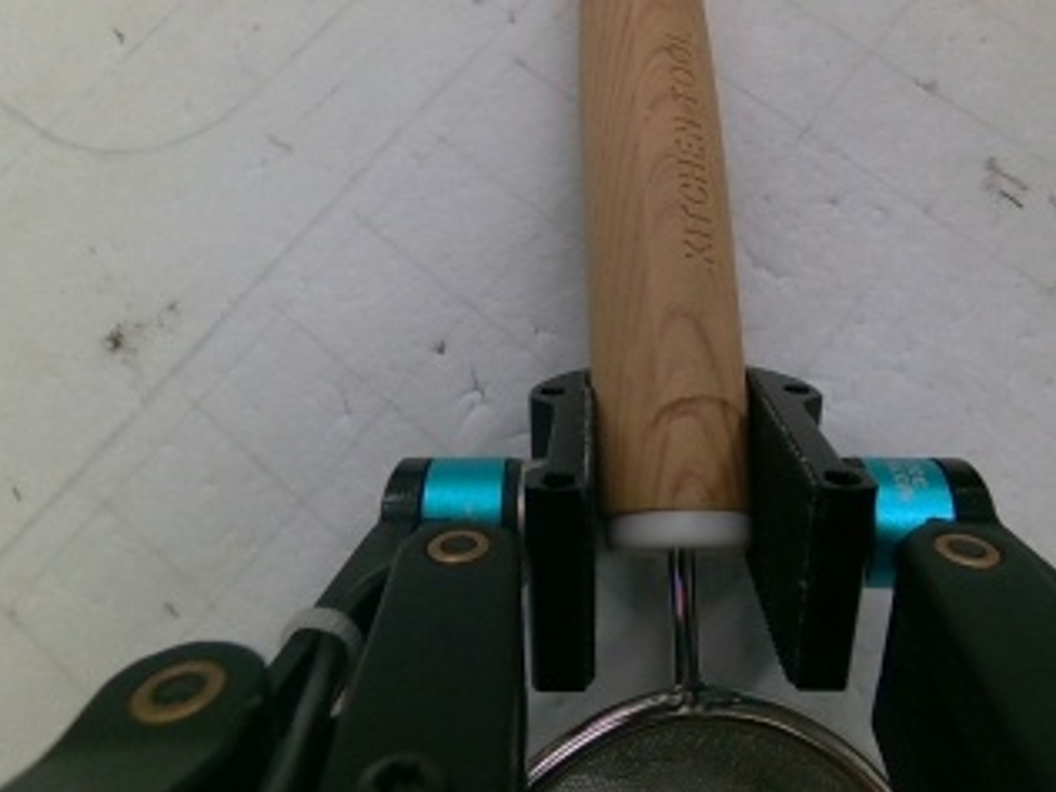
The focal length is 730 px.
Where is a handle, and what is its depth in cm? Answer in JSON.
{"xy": [663, 315], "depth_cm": 8.6}
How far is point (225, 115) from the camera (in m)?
0.126
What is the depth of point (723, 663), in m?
0.098
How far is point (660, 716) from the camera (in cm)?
8.1
